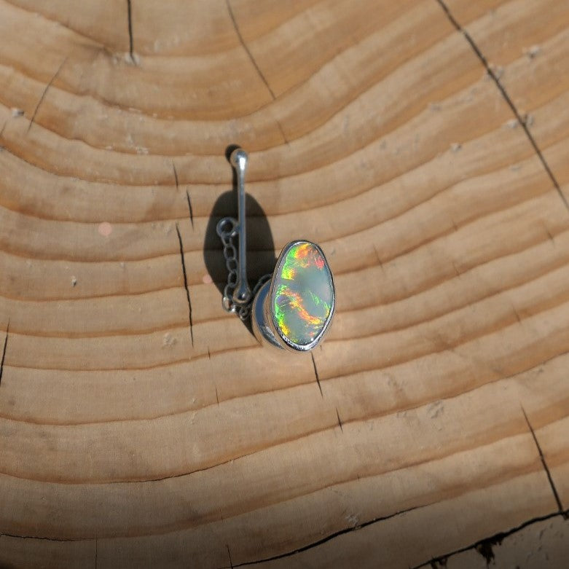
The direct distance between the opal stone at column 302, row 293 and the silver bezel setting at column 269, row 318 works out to 0.5 cm.
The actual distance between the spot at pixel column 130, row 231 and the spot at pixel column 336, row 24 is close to 3.6 cm.
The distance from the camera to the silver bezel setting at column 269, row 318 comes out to 11.3 cm.
